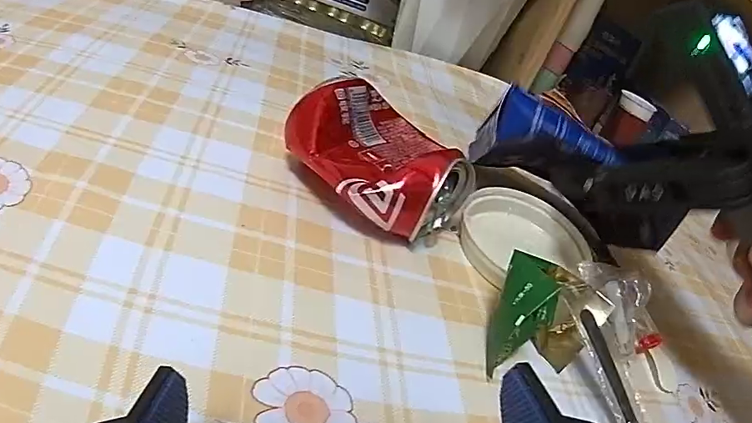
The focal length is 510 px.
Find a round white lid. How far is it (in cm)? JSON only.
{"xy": [520, 234], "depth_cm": 33.5}
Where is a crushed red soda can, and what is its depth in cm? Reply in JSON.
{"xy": [378, 155], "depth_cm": 28.0}
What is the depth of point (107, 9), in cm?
40.6
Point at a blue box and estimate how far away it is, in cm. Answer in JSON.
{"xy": [544, 125], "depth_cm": 28.3}
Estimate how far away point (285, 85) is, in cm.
40.0
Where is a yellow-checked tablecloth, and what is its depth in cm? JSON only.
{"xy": [10, 146], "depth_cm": 22.1}
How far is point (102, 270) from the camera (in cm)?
19.0
